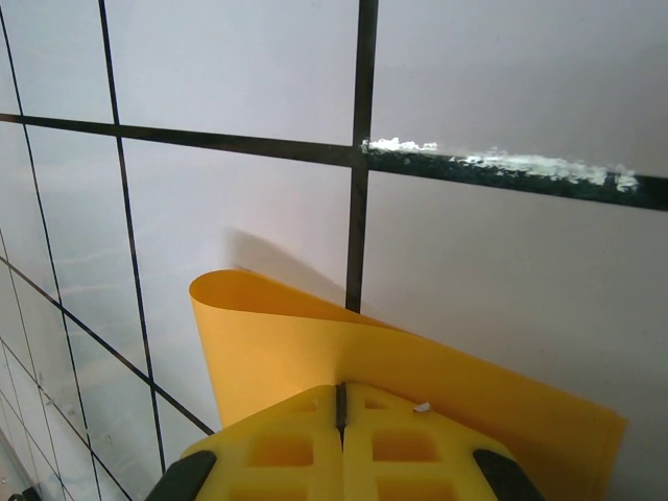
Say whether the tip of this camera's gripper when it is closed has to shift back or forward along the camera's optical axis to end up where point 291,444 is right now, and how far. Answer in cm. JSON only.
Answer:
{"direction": "back", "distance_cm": 2.2}

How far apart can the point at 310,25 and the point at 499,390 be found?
0.073 metres

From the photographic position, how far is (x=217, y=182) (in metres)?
0.106

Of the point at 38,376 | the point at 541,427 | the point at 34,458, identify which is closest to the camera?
the point at 541,427

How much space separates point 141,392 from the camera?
7.02 inches

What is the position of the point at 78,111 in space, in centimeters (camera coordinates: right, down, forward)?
(-9.5, -5.3, 15.2)

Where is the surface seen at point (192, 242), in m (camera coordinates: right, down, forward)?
(-0.042, -0.004, 0.121)

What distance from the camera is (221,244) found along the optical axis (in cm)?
11.2

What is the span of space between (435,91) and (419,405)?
55 mm

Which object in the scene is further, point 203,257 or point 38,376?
point 38,376

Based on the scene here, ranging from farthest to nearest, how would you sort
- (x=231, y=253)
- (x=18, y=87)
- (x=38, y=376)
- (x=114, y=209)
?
(x=38, y=376) → (x=18, y=87) → (x=114, y=209) → (x=231, y=253)

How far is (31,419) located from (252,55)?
1.433ft

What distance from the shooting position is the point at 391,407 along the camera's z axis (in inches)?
3.03

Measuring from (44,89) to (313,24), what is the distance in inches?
5.93

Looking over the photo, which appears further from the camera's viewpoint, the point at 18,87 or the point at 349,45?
the point at 18,87

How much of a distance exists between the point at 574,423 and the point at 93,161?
0.168m

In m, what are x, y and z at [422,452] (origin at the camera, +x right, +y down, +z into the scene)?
(0.015, 0.034, 0.070)

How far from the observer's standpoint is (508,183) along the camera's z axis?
6.1 centimetres

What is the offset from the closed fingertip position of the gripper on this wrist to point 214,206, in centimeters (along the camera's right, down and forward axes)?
(-3.4, -4.7, 1.7)

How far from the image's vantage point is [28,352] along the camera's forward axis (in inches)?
12.36

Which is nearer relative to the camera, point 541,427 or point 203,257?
point 541,427

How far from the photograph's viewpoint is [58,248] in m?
0.206

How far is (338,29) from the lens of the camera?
0.073m

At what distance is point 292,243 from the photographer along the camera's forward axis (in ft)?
0.307

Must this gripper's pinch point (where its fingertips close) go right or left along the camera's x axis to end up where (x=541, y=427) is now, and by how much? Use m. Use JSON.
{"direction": "right", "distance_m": 0.031}

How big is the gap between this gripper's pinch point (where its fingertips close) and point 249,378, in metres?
0.027

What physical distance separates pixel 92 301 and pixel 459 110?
189 mm
